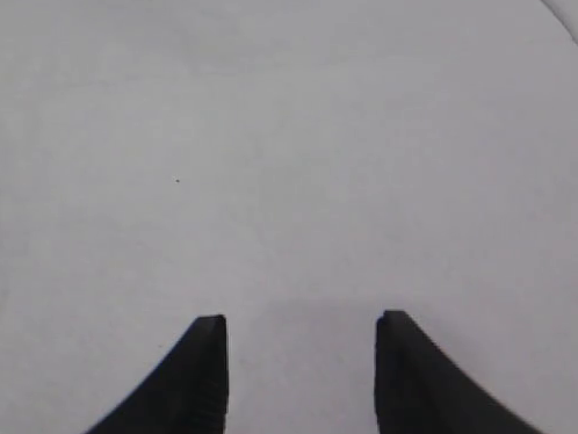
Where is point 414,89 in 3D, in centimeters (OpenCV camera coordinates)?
(7.6, -7.7, 33.9)

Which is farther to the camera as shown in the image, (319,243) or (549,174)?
(549,174)

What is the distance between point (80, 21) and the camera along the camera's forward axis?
0.341m

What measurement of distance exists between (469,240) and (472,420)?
0.203m

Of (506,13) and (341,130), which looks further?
(506,13)

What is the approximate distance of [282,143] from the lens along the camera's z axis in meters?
0.298

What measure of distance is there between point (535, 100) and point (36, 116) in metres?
0.286

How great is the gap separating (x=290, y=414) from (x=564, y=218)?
17.3 centimetres

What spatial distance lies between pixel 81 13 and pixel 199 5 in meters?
0.073

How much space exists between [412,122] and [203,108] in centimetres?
11.8

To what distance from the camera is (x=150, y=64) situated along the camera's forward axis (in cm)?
32.4

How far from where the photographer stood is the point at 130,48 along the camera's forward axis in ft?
1.089

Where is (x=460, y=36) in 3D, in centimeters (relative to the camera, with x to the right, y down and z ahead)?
(11.7, -12.3, 38.2)

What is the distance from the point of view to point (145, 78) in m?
0.317

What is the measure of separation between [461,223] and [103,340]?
0.170m

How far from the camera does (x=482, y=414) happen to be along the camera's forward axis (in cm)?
8.1

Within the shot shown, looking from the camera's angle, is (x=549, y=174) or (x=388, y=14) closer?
(x=549, y=174)

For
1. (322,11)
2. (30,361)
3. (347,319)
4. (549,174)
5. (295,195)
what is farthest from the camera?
(322,11)

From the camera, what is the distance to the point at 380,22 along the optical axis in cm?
38.1

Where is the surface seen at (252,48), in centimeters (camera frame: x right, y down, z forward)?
(-2.3, -10.4, 34.6)

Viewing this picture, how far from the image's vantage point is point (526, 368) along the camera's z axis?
235 millimetres

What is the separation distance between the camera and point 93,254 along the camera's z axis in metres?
0.243

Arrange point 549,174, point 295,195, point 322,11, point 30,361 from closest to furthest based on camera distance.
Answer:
1. point 30,361
2. point 295,195
3. point 549,174
4. point 322,11
